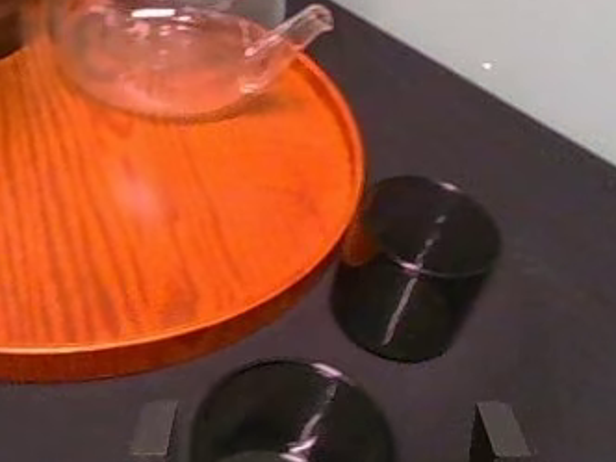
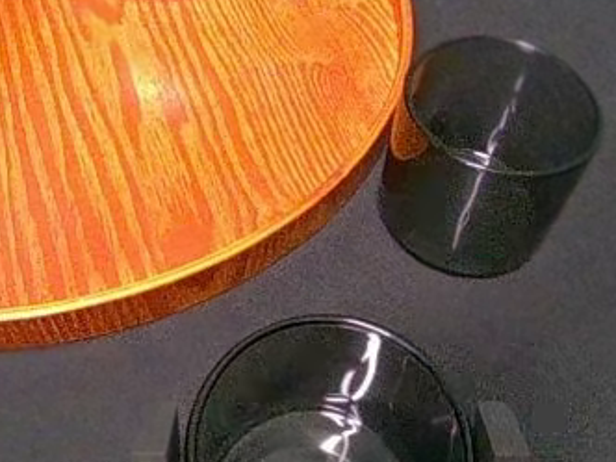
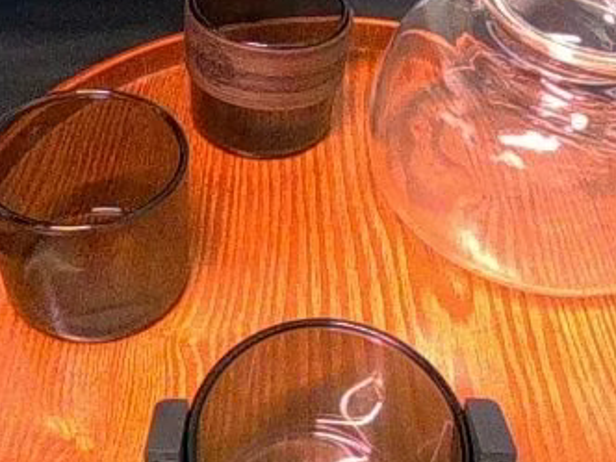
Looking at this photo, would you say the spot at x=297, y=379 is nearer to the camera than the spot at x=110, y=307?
Yes.
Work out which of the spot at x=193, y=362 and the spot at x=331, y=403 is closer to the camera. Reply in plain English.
Looking at the spot at x=193, y=362 and the spot at x=331, y=403, the camera sits closer to the spot at x=331, y=403.
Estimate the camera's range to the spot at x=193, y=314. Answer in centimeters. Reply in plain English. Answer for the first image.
The distance between the lens and the spot at x=193, y=314 is 32.6 cm.
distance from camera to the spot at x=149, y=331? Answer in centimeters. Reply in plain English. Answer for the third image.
Looking through the camera, the spot at x=149, y=331 is about 25.1 cm away.
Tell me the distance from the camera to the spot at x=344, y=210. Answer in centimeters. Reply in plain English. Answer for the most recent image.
From the lens, the spot at x=344, y=210 is about 30.2 cm away.
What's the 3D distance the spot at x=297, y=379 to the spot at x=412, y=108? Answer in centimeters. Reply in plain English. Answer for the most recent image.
The vector from the spot at x=297, y=379 to the spot at x=412, y=108 has a length of 12.2 cm.
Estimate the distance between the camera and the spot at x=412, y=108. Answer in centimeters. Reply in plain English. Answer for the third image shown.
Seen from the camera, the spot at x=412, y=108 lies at a depth of 27.2 cm.
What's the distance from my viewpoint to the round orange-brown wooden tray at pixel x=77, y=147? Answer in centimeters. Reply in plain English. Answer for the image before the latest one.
From the lens, the round orange-brown wooden tray at pixel x=77, y=147 is about 28.6 cm away.
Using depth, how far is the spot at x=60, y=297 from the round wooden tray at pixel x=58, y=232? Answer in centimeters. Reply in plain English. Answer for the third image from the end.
In the real scene, the spot at x=60, y=297 and the round wooden tray at pixel x=58, y=232 are separated by 4.1 cm, point to point.
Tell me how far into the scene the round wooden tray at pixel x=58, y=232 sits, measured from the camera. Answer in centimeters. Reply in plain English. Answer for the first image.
The depth at the round wooden tray at pixel x=58, y=232 is 34.6 cm.
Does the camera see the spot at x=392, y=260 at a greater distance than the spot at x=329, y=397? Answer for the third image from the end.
Yes.
